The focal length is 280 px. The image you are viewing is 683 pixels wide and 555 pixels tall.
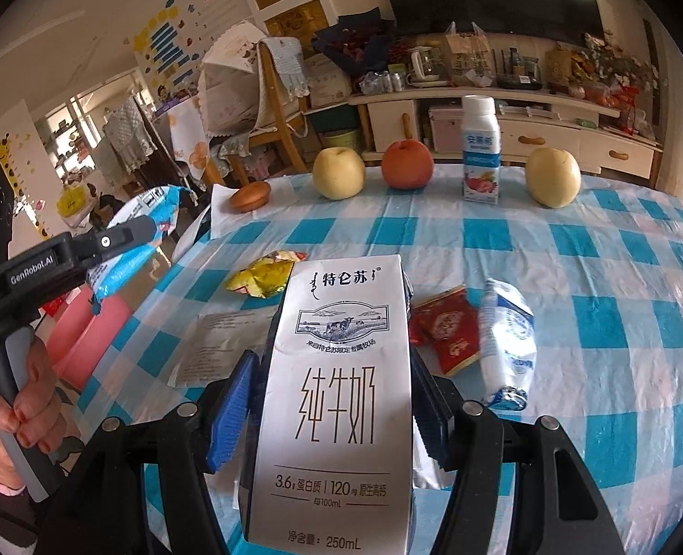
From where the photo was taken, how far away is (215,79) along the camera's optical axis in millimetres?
1034

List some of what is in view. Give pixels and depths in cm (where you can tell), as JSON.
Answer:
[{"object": "yellow wrapper", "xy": [263, 279], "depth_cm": 26.0}, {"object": "red wrapper", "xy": [449, 327], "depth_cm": 18.8}, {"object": "white milk carton", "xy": [336, 396], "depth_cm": 9.0}, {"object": "flat clear sachet", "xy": [220, 345]}]

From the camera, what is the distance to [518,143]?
1040 mm

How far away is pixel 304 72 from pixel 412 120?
673 millimetres

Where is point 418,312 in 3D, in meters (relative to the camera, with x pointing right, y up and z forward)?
(0.063, -0.028, 0.221)

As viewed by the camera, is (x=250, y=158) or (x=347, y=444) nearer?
(x=347, y=444)

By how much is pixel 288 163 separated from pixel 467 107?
71.66 inches

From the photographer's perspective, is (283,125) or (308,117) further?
(308,117)

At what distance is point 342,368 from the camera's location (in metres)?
0.10

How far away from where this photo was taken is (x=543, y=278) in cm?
21.7

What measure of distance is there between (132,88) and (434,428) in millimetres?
5655

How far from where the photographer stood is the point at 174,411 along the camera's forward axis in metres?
0.07

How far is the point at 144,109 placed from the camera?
920 mm

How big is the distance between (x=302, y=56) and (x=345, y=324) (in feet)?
5.55

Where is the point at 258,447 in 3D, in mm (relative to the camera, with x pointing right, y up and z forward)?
(-27, -57, 79)

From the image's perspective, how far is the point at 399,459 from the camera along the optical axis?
0.238 ft

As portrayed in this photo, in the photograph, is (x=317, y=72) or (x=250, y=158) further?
(x=250, y=158)

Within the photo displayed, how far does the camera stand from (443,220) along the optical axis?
1.036 ft
